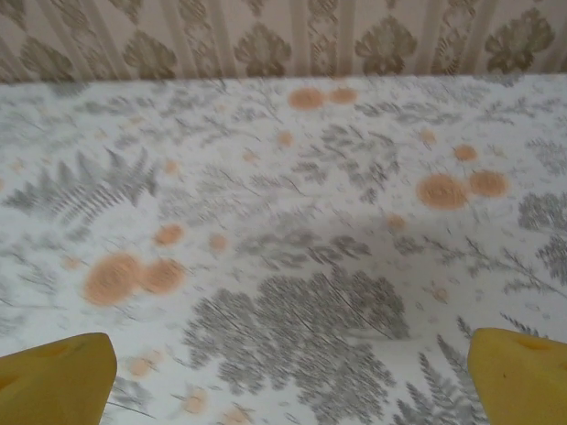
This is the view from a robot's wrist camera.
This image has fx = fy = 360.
Prompt: the point at column 140, row 53 or the point at column 154, row 383 nearer to camera
Use a full sentence.
Response: From the camera's viewpoint, the closer of the point at column 140, row 53 and the point at column 154, row 383 is the point at column 154, row 383.

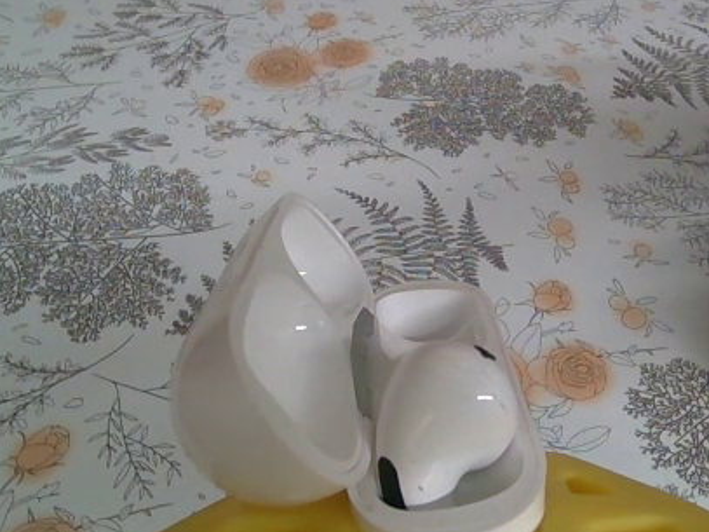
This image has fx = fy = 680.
Prompt: the point at column 307, row 529 or the point at column 284, row 37 nearer to camera
Use a full sentence.
Response: From the camera's viewpoint, the closer of the point at column 307, row 529 and the point at column 284, row 37 is the point at column 307, row 529.

